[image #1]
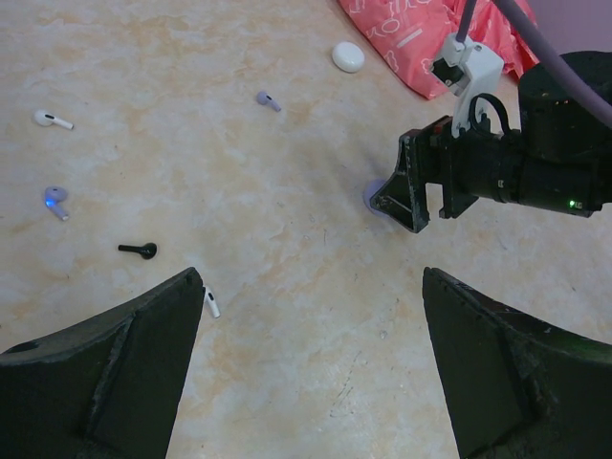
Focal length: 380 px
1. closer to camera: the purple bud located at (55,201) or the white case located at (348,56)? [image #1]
The purple bud.
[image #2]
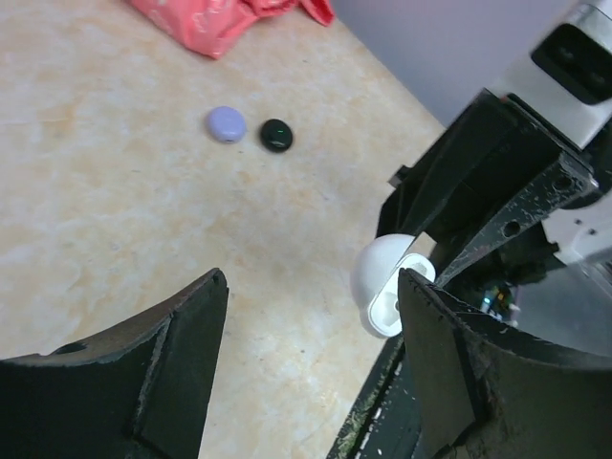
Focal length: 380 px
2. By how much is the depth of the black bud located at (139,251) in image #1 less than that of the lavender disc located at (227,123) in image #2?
0.136 metres.
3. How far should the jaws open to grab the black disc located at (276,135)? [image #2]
0.046 metres.
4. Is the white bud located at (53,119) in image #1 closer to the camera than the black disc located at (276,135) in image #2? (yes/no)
Yes.
